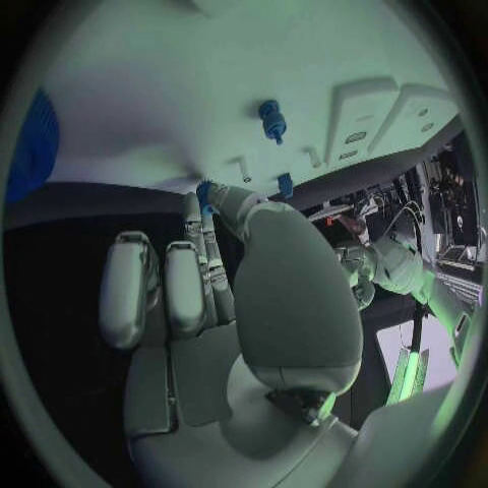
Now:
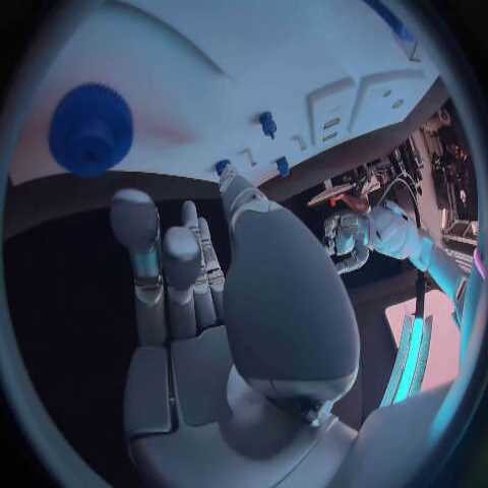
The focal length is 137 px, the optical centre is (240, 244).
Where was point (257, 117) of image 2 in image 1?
[257, 106]
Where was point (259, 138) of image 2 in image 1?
[258, 143]
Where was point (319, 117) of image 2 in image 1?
[345, 125]
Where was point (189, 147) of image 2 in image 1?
[149, 150]
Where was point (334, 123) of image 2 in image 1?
[359, 138]
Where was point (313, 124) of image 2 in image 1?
[334, 134]
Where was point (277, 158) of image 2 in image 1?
[278, 173]
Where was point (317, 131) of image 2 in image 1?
[337, 145]
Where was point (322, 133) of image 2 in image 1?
[341, 149]
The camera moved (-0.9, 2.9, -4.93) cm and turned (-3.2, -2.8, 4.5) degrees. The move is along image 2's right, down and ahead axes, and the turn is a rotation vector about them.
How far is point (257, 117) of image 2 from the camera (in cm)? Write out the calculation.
Match in image 1: (257, 106)
Lens distortion: too large to triangulate
Estimated depth ≈ 11.1 cm
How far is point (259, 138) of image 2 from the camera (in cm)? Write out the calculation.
Match in image 1: (258, 143)
Lens distortion: too large to triangulate
Estimated depth ≈ 14.6 cm
